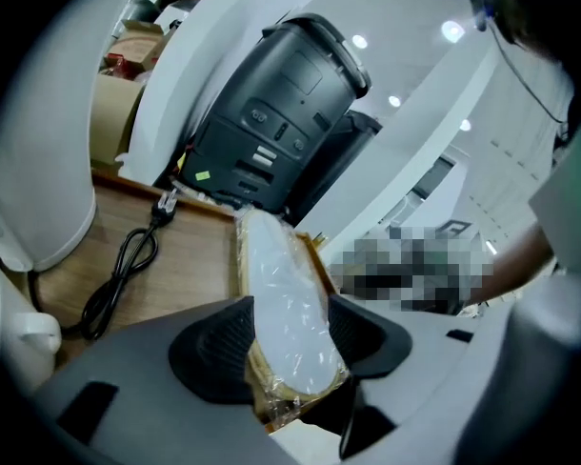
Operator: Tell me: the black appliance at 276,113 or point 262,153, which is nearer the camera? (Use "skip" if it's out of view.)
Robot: black appliance at 276,113
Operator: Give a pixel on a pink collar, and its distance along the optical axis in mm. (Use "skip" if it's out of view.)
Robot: skip
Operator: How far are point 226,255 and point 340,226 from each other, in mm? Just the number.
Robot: 553
